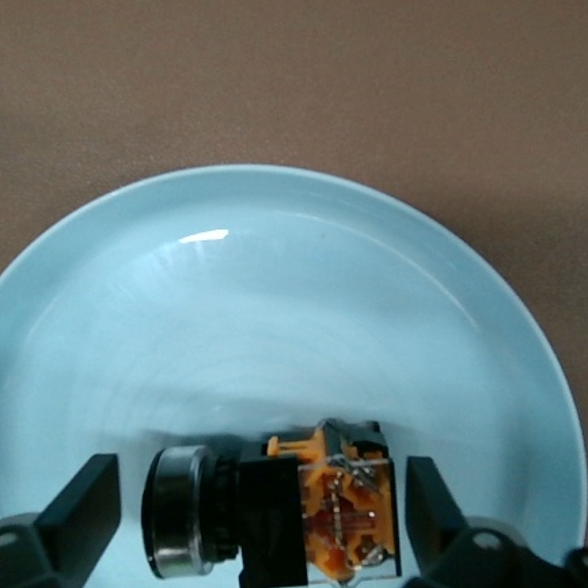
What left/right and up/down correction puts the light blue plate seen at 265,311 dead ahead of the jaws? -> right by 0.2 cm, up by 5.6 cm
I want to know the distance between the gripper fingertips and the orange switch seen at 291,518. -> 2.9 cm
